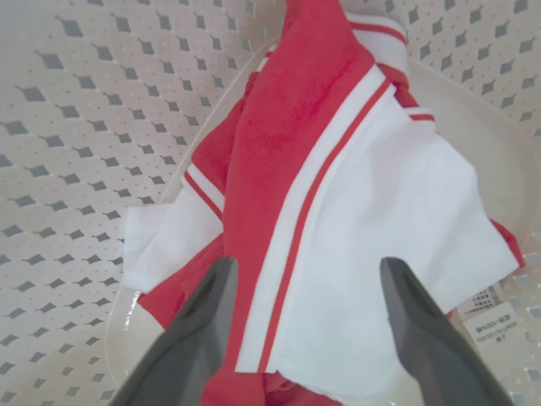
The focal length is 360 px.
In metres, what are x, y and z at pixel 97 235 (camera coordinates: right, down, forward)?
(-0.089, 0.017, 0.199)

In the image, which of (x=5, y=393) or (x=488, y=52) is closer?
(x=488, y=52)

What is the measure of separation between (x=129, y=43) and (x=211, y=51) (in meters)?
0.042

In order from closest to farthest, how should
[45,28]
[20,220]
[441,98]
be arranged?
[45,28] → [20,220] → [441,98]

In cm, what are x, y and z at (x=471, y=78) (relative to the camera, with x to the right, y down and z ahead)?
(9.1, -5.7, 15.6)

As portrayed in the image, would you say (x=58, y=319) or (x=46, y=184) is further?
(x=58, y=319)

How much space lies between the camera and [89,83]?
0.486 ft

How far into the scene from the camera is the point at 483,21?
0.127 meters

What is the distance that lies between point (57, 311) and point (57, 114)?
10.6 centimetres

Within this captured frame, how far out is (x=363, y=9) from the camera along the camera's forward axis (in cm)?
15.3

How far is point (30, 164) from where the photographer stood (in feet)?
0.488

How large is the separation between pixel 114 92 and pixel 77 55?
0.023 metres

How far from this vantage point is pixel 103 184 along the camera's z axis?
183mm

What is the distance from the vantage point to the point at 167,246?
0.728 feet

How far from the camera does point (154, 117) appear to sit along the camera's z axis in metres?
0.184

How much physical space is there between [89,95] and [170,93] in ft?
0.128

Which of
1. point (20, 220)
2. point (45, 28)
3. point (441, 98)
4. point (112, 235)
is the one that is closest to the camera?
point (45, 28)

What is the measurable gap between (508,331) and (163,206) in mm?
199

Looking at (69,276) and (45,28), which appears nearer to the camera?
(45,28)

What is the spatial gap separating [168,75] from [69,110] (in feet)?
0.148

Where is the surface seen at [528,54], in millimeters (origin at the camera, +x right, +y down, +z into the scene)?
(97, -57, 126)

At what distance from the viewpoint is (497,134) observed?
6.84 inches

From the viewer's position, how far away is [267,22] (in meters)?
0.178
